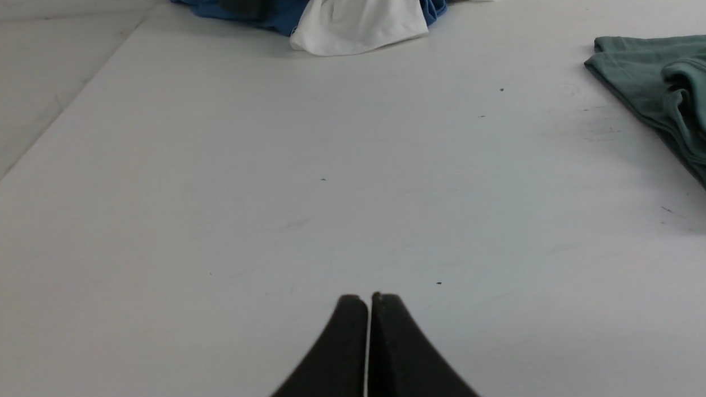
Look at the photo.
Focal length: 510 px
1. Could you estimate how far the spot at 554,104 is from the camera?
Somewhere near 409 millimetres.
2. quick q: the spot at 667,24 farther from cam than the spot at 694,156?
yes
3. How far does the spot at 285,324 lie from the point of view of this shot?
Estimated at 274 millimetres.
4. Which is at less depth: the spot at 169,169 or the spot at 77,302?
That's the spot at 77,302.
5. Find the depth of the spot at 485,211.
323 millimetres or so.
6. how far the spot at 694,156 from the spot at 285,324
Just about 271 millimetres.
